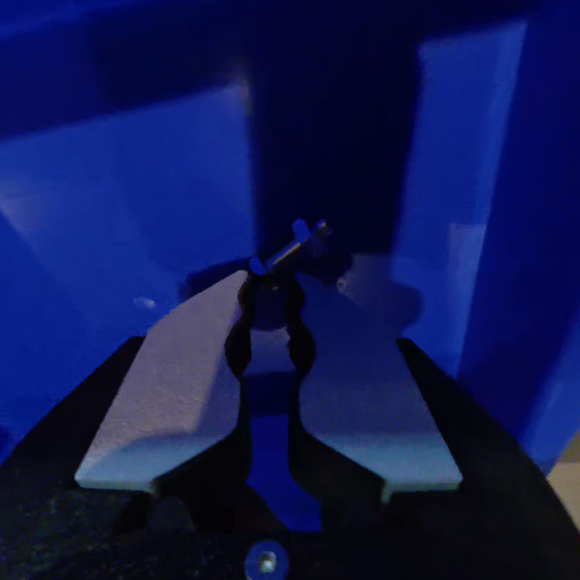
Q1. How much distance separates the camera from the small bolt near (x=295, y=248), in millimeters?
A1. Its depth is about 126 millimeters.

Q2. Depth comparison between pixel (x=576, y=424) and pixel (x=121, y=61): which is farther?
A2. Pixel (x=576, y=424) is further away.

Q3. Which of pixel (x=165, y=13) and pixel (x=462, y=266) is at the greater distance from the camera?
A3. That's pixel (x=462, y=266).

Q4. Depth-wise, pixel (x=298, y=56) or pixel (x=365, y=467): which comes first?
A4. Pixel (x=365, y=467) is closer to the camera.

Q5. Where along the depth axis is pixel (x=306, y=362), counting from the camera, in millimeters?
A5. Around 97 millimeters.

